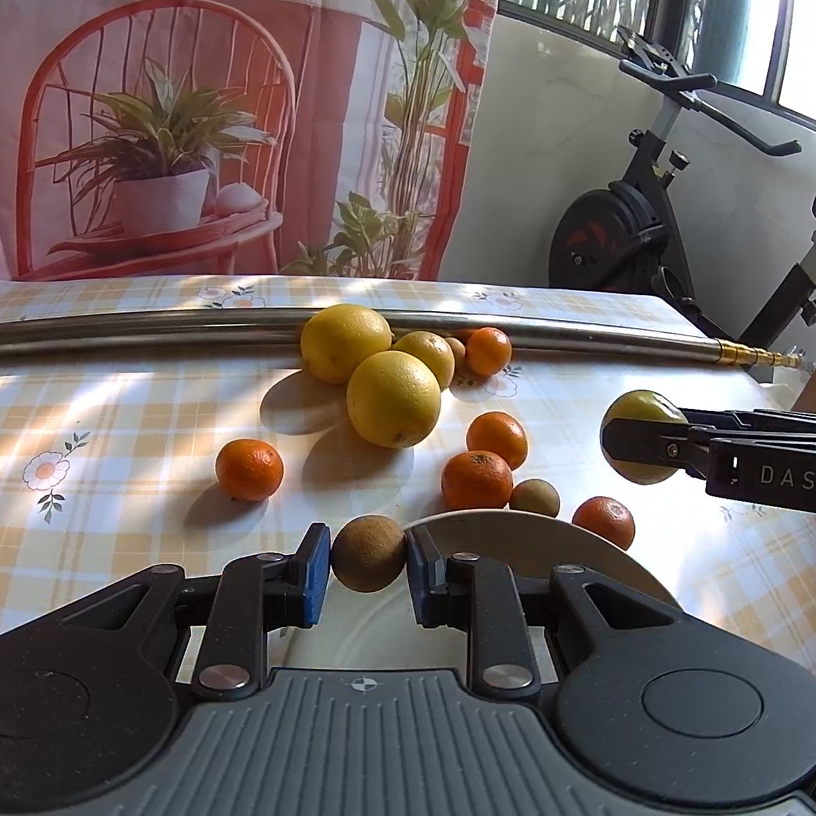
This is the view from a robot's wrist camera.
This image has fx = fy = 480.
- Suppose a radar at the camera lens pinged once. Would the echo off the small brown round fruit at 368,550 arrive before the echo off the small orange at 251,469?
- yes
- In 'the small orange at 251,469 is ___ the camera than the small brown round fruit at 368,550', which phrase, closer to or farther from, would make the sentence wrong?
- closer to
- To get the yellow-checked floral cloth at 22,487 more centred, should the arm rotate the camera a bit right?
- no
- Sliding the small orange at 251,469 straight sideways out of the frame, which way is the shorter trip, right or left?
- left
